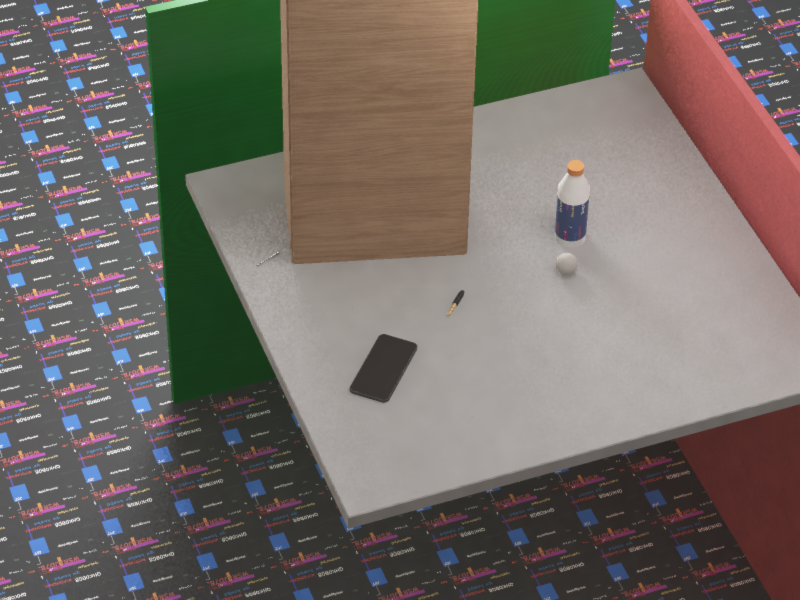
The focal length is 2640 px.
### What's the 3D distance the bottle near 572,206 to the ball near 566,263? A rough figure will do.
0.1 m

### What is the Euclidean distance between point 483,95 and point 687,512? A rough figure will do.
0.9 m

### Estimate depth: the bottle near 572,206. A rough figure will do.
4.7 m

### please estimate depth for the phone near 383,368
A rough figure will do.
4.6 m

